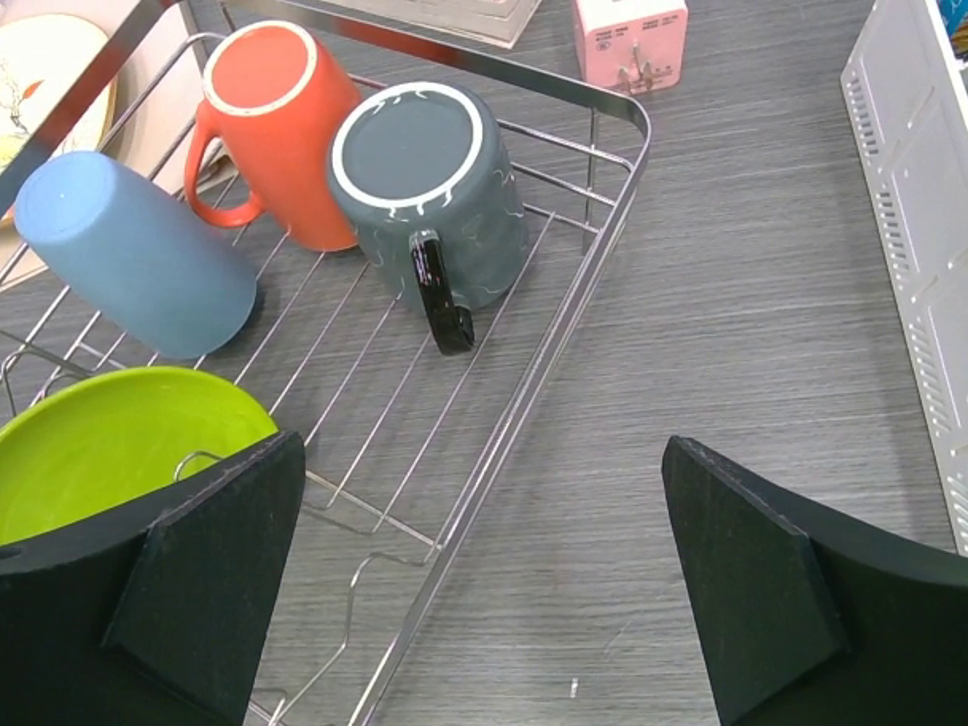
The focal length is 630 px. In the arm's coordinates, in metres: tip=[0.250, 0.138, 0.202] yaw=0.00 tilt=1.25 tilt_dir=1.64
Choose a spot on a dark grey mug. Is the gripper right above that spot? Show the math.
Dark grey mug: pixel (421, 179)
Where the gripper would land: (562, 542)
Gap right in the picture ≈ -0.045 m
Gap up in the picture ≈ 0.142 m
Picture right, in the arm's axes = (cos(yaw), sin(yaw)) = (cos(0.00), sin(0.00)) = (1.000, 0.000)
Picture up, in the arm's axes = (-sin(yaw), cos(yaw)) = (0.000, 1.000)
Move = gap right × picture right + gap up × picture up = -0.045 × (1.000, 0.000) + 0.142 × (0.000, 1.000) = (-0.045, 0.142) m
Goal = tip + move = (0.250, 0.138) + (-0.045, 0.142) = (0.205, 0.280) m
Distance to move = √((-0.045)² + 0.142²) = 0.149 m
Lined up (within 0.02 m)? 0.149 ≥ 0.02, so no
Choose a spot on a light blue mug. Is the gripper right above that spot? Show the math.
Light blue mug: pixel (131, 250)
Where the gripper would land: (562, 542)
Gap right in the picture ≈ -0.184 m
Gap up in the picture ≈ 0.121 m
Picture right, in the arm's axes = (cos(yaw), sin(yaw)) = (cos(0.00), sin(0.00)) = (1.000, 0.000)
Picture up, in the arm's axes = (-sin(yaw), cos(yaw)) = (0.000, 1.000)
Move = gap right × picture right + gap up × picture up = -0.184 × (1.000, 0.000) + 0.121 × (0.000, 1.000) = (-0.184, 0.121) m
Goal = tip + move = (0.250, 0.138) + (-0.184, 0.121) = (0.066, 0.259) m
Distance to move = √((-0.184)² + 0.121²) = 0.220 m
Lined up (within 0.02 m)? 0.220 ≥ 0.02, so no
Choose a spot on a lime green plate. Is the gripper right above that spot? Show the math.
Lime green plate: pixel (105, 441)
Where the gripper would land: (562, 542)
Gap right in the picture ≈ -0.177 m
Gap up in the picture ≈ 0.030 m
Picture right, in the arm's axes = (cos(yaw), sin(yaw)) = (cos(0.00), sin(0.00)) = (1.000, 0.000)
Picture up, in the arm's axes = (-sin(yaw), cos(yaw)) = (0.000, 1.000)
Move = gap right × picture right + gap up × picture up = -0.177 × (1.000, 0.000) + 0.030 × (0.000, 1.000) = (-0.177, 0.030) m
Goal = tip + move = (0.250, 0.138) + (-0.177, 0.030) = (0.073, 0.168) m
Distance to move = √((-0.177)² + 0.030²) = 0.180 m
Lined up (within 0.02 m)? 0.180 ≥ 0.02, so no
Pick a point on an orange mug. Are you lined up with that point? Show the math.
Orange mug: pixel (279, 99)
Where the gripper would land: (562, 542)
Gap right in the picture ≈ -0.110 m
Gap up in the picture ≈ 0.184 m
Picture right, in the arm's axes = (cos(yaw), sin(yaw)) = (cos(0.00), sin(0.00)) = (1.000, 0.000)
Picture up, in the arm's axes = (-sin(yaw), cos(yaw)) = (0.000, 1.000)
Move = gap right × picture right + gap up × picture up = -0.110 × (1.000, 0.000) + 0.184 × (0.000, 1.000) = (-0.110, 0.184) m
Goal = tip + move = (0.250, 0.138) + (-0.110, 0.184) = (0.140, 0.322) m
Distance to move = √((-0.110)² + 0.184²) = 0.214 m
Lined up (within 0.02 m)? 0.214 ≥ 0.02, so no
